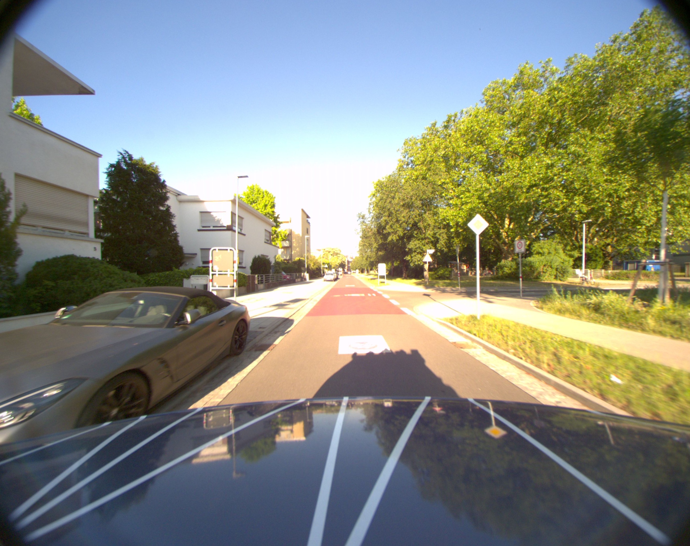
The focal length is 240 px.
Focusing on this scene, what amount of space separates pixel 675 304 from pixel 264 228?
95.0 ft

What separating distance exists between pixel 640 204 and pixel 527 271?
29.2 ft

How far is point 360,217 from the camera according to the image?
27763mm

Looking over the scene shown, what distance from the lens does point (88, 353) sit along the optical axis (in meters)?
2.45

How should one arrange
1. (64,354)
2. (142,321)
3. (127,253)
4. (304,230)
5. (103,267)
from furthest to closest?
(304,230), (127,253), (103,267), (142,321), (64,354)

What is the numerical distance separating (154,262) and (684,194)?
37.7 meters

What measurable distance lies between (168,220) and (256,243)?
36.8 ft

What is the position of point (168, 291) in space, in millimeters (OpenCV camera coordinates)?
(-9730, 865, 13276)

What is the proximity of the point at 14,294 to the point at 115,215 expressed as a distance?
8.56 m

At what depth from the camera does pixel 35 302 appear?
6729mm

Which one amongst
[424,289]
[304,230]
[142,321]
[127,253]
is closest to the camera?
[142,321]

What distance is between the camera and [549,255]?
22.5 meters

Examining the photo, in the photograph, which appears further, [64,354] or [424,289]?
[424,289]

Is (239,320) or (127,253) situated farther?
(127,253)

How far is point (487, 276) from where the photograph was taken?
2625cm

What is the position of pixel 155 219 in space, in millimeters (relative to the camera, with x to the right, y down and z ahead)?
(-11041, -3277, 14040)

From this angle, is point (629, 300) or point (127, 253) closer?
point (629, 300)

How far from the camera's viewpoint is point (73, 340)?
2.76 m

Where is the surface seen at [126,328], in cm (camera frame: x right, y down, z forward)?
(-351, 83, 386)

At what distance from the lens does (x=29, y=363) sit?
216cm

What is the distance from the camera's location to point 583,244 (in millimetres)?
30086

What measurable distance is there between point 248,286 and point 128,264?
6.14m

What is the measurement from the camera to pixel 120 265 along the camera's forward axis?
42.5 ft
